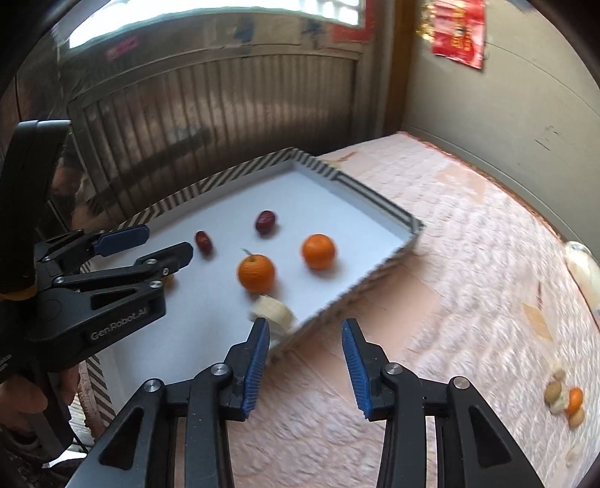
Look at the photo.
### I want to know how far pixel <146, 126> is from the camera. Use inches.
9.3

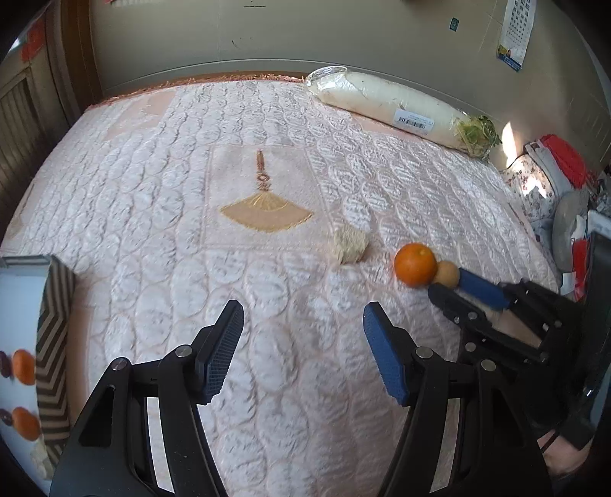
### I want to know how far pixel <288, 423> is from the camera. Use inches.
4.5

